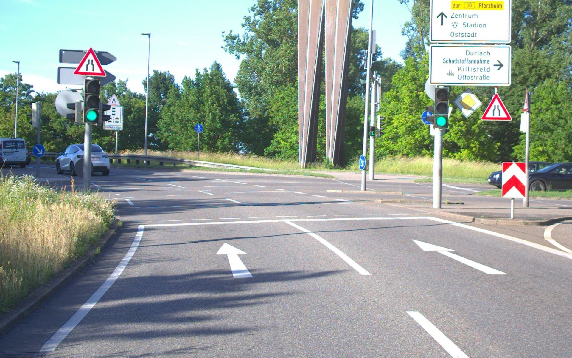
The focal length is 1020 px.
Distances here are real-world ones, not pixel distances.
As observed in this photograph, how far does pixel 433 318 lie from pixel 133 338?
2.89 m

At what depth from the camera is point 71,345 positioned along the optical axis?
8.37m

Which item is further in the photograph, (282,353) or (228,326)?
(228,326)

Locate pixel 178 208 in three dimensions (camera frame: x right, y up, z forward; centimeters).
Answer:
(-294, -90, 2828)

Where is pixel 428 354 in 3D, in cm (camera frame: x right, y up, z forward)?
(113, -139, 797)

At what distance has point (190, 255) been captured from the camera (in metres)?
16.0

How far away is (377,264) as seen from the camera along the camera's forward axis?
46.5 feet

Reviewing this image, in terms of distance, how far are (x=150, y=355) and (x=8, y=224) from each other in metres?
5.69

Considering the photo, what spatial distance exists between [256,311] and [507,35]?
19426 millimetres

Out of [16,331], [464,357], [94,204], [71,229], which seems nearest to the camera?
[464,357]

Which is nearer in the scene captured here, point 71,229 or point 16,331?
point 16,331

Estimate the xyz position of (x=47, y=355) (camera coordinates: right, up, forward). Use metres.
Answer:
(-1.85, -1.40, 8.00)

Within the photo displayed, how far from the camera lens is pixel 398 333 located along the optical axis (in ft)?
29.2

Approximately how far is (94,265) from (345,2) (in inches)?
2203

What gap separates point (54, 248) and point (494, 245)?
805 cm

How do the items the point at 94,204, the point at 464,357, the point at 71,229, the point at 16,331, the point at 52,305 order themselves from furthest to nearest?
the point at 94,204 > the point at 71,229 > the point at 52,305 > the point at 16,331 > the point at 464,357

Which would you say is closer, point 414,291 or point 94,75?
point 414,291

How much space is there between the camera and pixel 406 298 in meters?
11.0

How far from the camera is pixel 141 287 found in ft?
39.7

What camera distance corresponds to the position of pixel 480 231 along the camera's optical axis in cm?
1979

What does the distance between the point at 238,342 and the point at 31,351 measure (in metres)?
1.69

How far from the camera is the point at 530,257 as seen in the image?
15.5 metres

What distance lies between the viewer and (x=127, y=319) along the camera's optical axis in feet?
32.1
